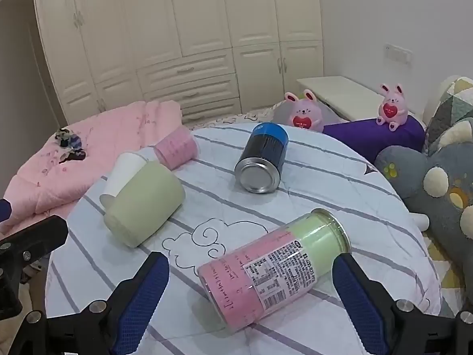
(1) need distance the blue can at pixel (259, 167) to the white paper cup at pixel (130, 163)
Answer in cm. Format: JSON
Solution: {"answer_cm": 20.4}
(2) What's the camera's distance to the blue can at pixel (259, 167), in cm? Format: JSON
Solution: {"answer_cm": 32.7}
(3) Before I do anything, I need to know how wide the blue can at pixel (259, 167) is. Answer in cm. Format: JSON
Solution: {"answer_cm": 5.9}
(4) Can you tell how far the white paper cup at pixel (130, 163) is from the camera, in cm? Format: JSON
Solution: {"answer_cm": 35.7}
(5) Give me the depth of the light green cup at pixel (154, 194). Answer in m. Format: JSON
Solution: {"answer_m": 0.299}
